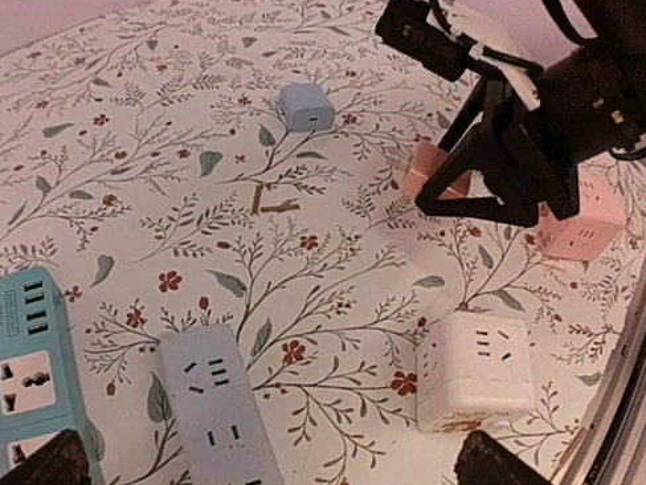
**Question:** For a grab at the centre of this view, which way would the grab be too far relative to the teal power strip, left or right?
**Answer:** Right

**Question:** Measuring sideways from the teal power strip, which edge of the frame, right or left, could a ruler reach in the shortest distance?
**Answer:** Left

